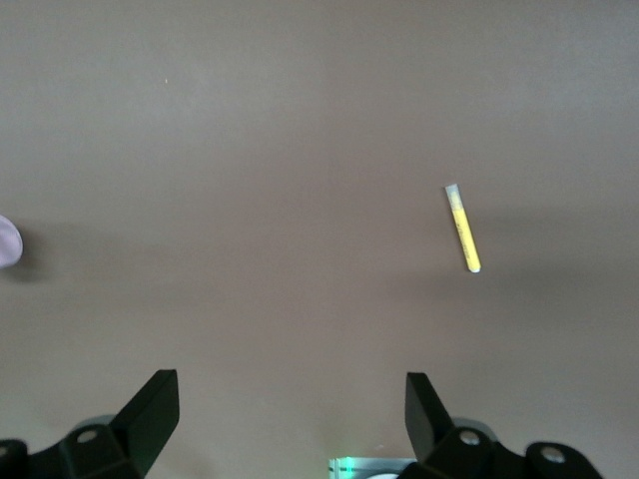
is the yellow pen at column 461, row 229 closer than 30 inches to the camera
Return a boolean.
true
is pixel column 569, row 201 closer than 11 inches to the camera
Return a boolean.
false
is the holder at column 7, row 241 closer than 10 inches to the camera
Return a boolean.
false
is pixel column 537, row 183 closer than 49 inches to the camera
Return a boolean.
true
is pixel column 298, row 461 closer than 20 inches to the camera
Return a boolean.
false
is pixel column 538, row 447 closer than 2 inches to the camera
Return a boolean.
false
